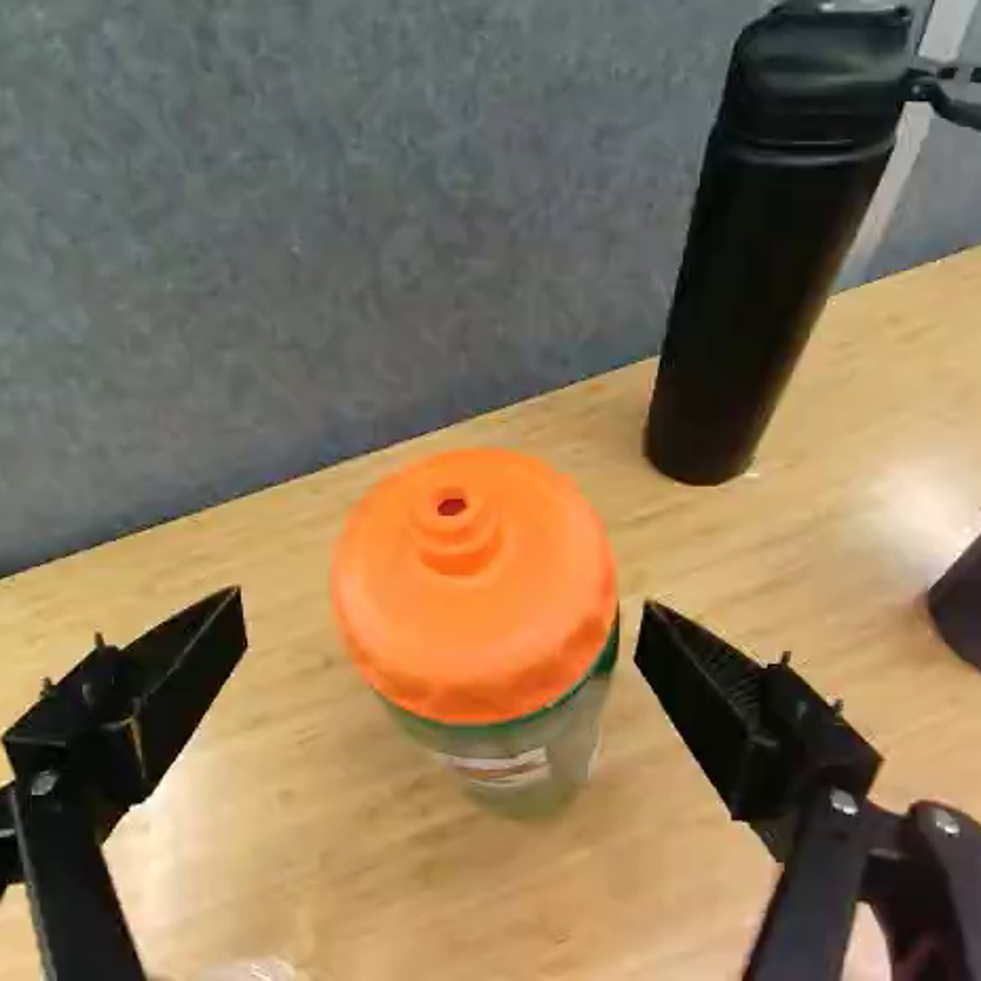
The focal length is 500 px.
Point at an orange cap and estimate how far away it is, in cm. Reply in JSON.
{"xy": [474, 599], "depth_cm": 10.4}
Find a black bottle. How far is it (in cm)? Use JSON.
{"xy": [823, 81], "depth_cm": 17.9}
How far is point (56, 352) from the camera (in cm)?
32.3
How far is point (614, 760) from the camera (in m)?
0.26
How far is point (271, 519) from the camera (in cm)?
40.5
